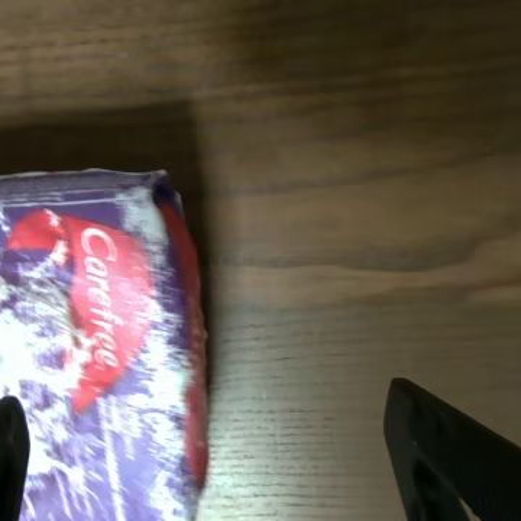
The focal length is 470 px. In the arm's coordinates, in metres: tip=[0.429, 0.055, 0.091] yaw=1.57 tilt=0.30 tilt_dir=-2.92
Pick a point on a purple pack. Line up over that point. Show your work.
Purple pack: pixel (12, 281)
Going straight down, the gripper lands at: (203, 355)
Error right in the picture ≈ -0.056 m
Error up in the picture ≈ 0.022 m
Picture right, in the arm's axes = (cos(yaw), sin(yaw)) = (cos(1.57), sin(1.57)) = (0.001, 1.000)
Picture up, in the arm's axes = (-sin(yaw), cos(yaw)) = (-1.000, 0.001)
Move = error right × picture right + error up × picture up = -0.056 × (0.001, 1.000) + 0.022 × (-1.000, 0.001) = (-0.022, -0.056) m
Goal = tip + move = (0.429, 0.055) + (-0.022, -0.056) = (0.407, -0.001) m
Length of the move = √((-0.022)² + (-0.056)²) = 0.060 m
Already lined up (within 0.02 m)? 0.060 ≥ 0.02, so no
